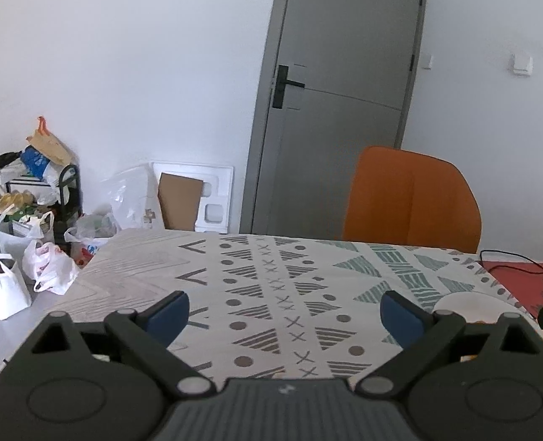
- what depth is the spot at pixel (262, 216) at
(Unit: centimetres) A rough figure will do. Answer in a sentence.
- The spot at pixel (262, 216) sits 184 centimetres from the camera.
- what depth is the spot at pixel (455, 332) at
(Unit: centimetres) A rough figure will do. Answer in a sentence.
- The spot at pixel (455, 332) sits 8 centimetres from the camera.
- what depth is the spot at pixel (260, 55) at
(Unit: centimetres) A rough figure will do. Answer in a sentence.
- The spot at pixel (260, 55) sits 148 centimetres from the camera.
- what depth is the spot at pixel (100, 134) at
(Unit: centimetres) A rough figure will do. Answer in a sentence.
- The spot at pixel (100, 134) sits 153 centimetres from the camera.
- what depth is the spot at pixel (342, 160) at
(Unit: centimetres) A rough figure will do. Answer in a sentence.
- The spot at pixel (342, 160) sits 176 centimetres from the camera.
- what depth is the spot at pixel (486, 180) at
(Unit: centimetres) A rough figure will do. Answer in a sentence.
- The spot at pixel (486, 180) sits 106 centimetres from the camera.
